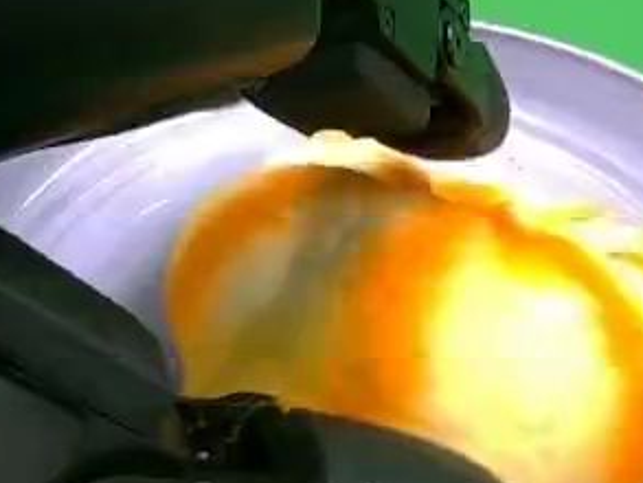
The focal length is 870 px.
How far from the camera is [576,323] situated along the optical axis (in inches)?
5.64

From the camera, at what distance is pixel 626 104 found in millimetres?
214

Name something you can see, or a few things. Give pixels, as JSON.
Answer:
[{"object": "bun", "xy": [468, 321]}]

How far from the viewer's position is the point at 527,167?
21.8cm

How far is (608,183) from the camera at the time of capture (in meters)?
0.211

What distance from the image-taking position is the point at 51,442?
0.277ft

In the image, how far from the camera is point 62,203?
21.0cm

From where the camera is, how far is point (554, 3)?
1.029ft
